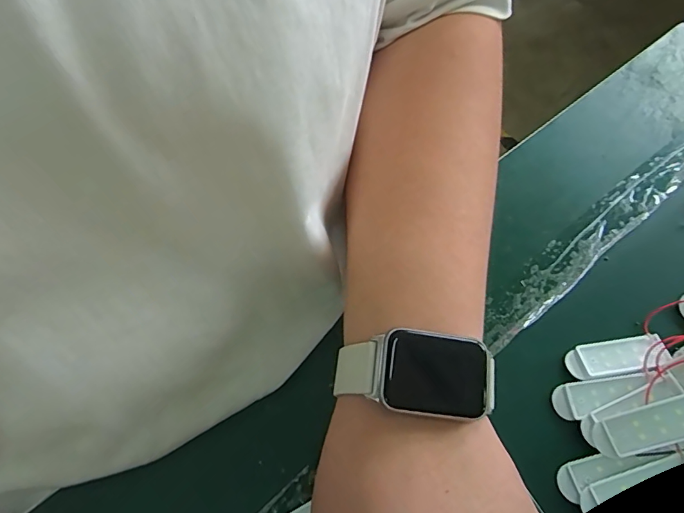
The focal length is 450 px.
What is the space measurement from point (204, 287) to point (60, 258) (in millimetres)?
58

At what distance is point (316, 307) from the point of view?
25.1 centimetres

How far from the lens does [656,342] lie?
0.26 metres

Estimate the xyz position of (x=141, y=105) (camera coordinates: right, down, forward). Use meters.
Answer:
(-0.058, -0.044, 0.135)

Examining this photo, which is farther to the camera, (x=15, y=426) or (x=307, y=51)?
(x=15, y=426)

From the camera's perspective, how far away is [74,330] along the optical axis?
0.636ft

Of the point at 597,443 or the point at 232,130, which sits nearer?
the point at 232,130

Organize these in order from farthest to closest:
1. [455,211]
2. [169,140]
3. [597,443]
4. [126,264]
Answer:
1. [597,443]
2. [455,211]
3. [126,264]
4. [169,140]

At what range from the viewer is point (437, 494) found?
0.527 feet

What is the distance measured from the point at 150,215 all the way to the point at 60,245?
0.03 metres

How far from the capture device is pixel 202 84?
13.6 centimetres

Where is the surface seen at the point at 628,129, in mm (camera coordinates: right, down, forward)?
(230, -102, 351)

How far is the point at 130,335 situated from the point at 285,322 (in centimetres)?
7.4

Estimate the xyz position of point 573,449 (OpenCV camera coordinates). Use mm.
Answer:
(126, 105, 241)

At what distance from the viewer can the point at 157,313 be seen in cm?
20.7

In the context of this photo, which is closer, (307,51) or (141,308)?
(307,51)

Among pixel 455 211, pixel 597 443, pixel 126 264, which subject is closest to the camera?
pixel 126 264

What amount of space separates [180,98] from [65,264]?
0.08 m

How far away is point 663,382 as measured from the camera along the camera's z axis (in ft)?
0.79

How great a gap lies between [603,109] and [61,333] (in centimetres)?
40.5

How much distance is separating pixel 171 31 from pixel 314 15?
44mm

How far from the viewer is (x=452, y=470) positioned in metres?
0.17

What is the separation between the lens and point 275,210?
18.7 centimetres
